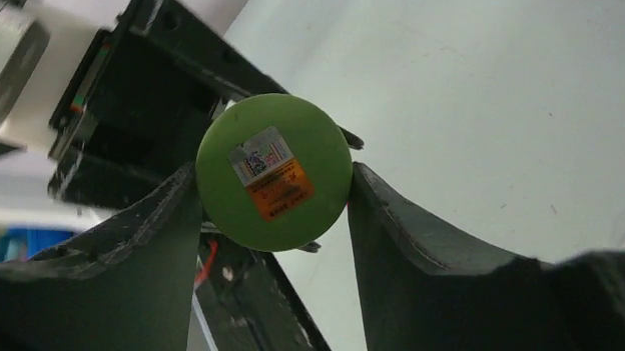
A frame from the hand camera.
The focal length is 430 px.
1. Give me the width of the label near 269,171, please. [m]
0.017 m
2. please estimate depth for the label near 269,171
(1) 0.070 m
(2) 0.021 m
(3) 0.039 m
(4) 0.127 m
4
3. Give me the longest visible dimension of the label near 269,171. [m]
0.024 m
